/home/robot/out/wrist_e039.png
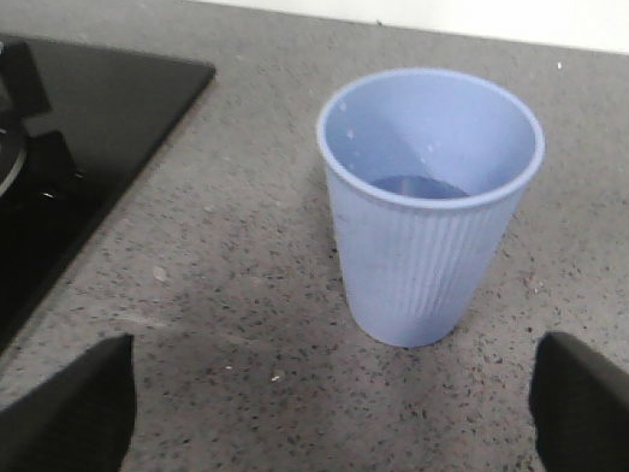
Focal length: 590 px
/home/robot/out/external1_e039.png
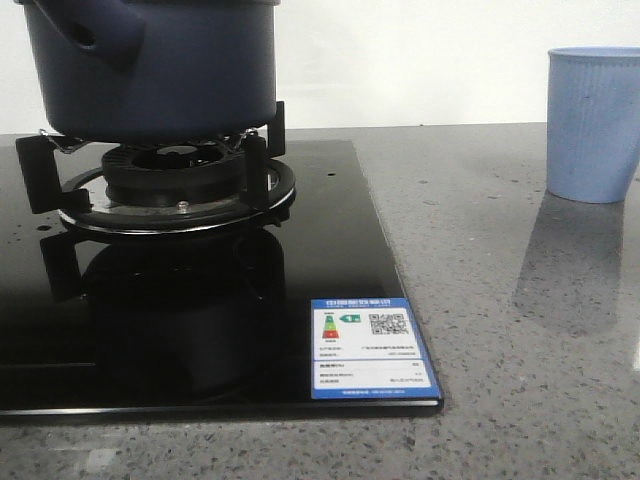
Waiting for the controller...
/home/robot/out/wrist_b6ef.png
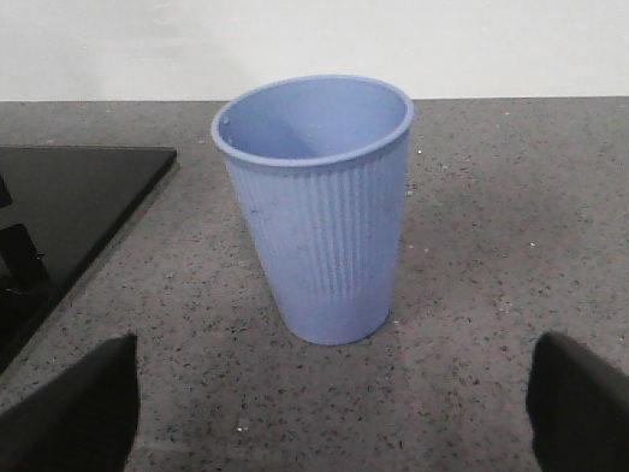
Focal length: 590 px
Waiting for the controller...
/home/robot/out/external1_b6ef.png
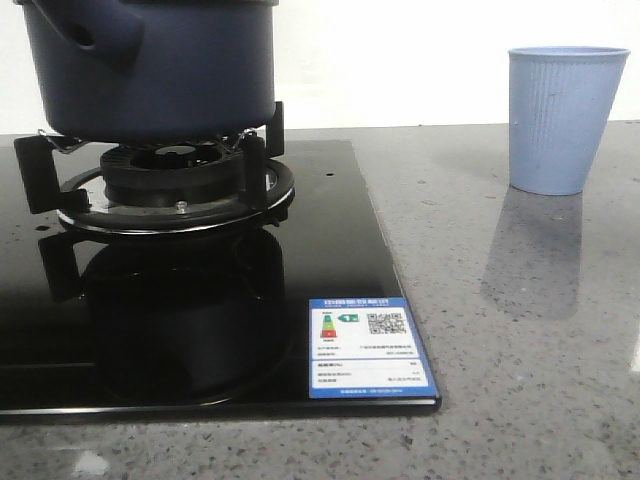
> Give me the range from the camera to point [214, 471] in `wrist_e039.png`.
23.9 cm
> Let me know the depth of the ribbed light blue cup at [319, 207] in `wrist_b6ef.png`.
21.5 cm
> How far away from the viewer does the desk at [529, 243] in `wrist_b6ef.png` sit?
32.3 cm
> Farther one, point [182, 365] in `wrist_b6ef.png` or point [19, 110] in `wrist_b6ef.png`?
Point [19, 110] in `wrist_b6ef.png`
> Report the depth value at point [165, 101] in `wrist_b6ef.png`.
53.9 cm
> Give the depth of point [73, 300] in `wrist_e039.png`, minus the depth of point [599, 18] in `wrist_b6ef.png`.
-12.2 cm
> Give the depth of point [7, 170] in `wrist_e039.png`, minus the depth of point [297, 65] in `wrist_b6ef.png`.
-15.1 cm
